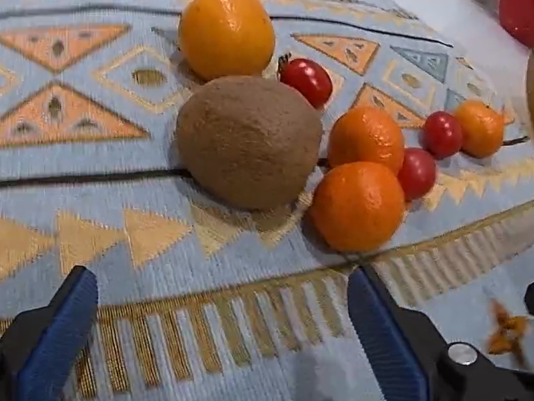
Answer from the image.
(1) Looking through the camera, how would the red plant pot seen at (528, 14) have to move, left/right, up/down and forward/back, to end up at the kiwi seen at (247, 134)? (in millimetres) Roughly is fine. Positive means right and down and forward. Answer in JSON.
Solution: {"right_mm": -569, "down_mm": 273, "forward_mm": -419}
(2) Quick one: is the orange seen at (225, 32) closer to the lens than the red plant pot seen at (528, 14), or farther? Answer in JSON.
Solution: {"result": "closer"}
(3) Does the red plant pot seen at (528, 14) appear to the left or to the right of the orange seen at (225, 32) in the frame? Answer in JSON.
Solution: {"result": "right"}
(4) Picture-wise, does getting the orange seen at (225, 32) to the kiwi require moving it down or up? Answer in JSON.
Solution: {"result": "down"}
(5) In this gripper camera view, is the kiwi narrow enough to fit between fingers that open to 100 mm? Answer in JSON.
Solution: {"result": true}
